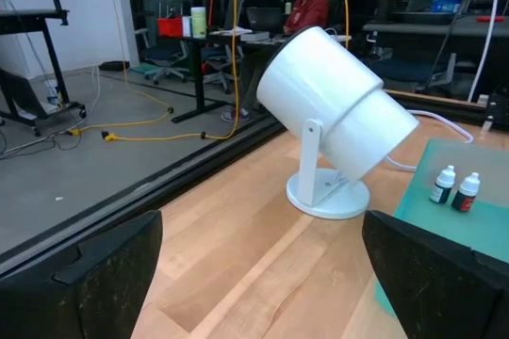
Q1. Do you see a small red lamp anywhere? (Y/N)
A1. N

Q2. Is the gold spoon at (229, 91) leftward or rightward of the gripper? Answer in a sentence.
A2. No gold spoon in view, so I can't say.

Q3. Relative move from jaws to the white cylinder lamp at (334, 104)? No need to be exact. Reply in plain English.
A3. Looks like 8 cm to the right, 2 cm up and 21 cm forward.

